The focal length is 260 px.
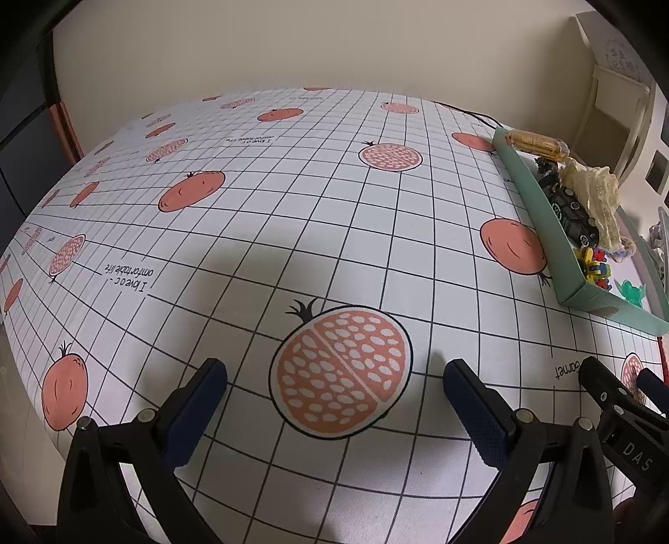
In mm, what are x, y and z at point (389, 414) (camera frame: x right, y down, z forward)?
(26, 57, 103)

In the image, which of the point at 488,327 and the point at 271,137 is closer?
the point at 488,327

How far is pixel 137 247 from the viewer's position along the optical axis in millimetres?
169

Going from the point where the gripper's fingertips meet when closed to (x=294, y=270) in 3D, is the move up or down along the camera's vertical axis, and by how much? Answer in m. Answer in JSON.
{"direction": "up", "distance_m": 0.045}

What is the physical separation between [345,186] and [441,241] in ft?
0.297

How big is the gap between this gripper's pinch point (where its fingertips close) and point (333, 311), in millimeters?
22

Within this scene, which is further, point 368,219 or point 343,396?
point 368,219

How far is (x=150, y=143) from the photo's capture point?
33.1cm

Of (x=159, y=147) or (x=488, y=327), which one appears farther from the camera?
(x=159, y=147)

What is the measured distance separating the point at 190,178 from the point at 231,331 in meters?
0.196

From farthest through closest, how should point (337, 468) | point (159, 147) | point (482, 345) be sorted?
point (159, 147) > point (482, 345) > point (337, 468)

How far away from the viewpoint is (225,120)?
0.341 metres

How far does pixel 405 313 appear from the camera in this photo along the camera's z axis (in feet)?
0.436

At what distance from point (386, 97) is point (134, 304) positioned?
20.70 inches

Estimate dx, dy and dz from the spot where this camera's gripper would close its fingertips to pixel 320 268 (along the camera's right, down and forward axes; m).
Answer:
(-0.007, -0.046, 0.021)

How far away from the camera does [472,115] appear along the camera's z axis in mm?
373

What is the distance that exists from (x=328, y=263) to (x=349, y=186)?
8.5cm

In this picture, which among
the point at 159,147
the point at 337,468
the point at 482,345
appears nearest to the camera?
the point at 337,468

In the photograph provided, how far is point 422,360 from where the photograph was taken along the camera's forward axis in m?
0.118

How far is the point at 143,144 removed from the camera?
1.111 feet

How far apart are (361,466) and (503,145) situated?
371 mm

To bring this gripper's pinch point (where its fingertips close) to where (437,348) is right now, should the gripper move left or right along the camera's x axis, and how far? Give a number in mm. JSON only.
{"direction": "right", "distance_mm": 54}

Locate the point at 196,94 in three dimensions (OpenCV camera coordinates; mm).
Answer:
(-423, -605, 547)

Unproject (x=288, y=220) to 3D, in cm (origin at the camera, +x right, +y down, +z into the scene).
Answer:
(-3.1, -4.8, 17.6)

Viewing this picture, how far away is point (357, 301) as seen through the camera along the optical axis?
0.452 feet

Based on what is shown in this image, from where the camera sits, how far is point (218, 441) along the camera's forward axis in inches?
3.74

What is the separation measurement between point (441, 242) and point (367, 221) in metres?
0.053
